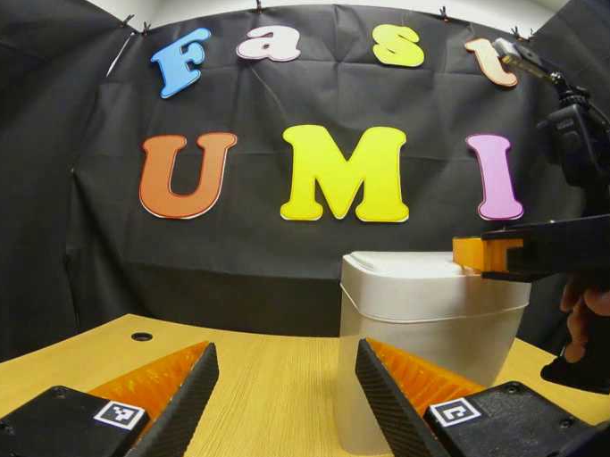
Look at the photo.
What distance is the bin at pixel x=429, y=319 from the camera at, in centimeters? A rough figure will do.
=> 20 cm
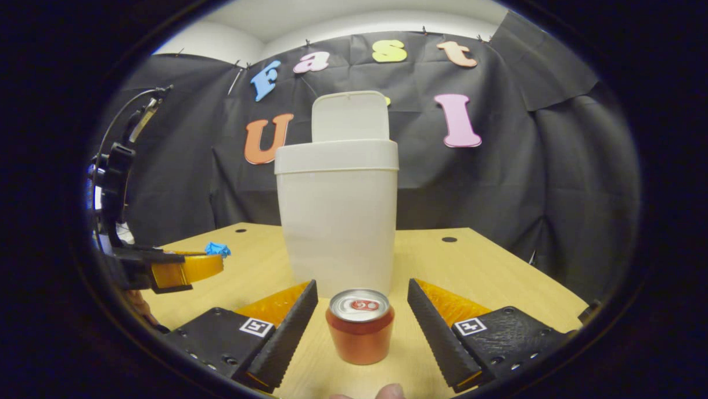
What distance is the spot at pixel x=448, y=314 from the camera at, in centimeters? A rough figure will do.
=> 8 cm
